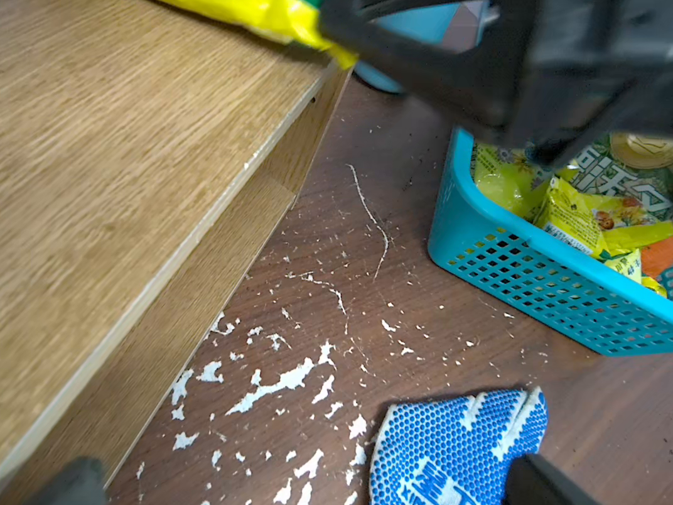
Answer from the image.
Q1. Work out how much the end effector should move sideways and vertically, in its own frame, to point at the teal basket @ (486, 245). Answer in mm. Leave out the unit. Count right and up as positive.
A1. [147, -66]

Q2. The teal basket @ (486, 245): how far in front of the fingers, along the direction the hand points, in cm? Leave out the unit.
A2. 22.8

